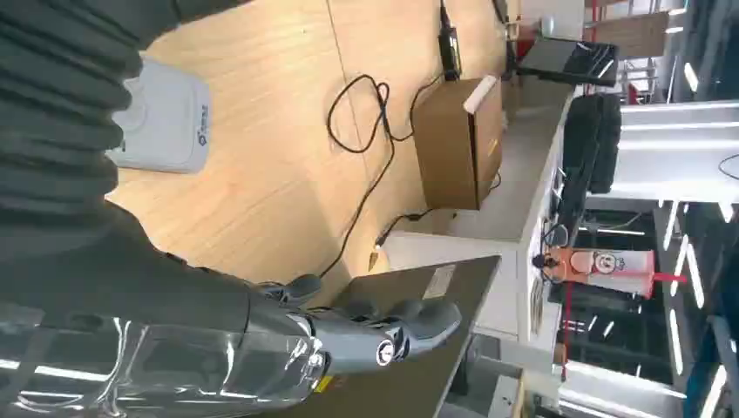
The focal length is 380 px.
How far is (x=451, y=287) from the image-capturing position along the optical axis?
415 millimetres

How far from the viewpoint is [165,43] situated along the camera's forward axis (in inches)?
11.41

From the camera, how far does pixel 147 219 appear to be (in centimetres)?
29.3

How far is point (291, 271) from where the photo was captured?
0.445 metres

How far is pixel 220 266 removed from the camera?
1.175 feet

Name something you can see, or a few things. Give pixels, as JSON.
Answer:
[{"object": "cardboard box", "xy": [457, 144]}]

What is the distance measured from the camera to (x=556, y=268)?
0.710 m
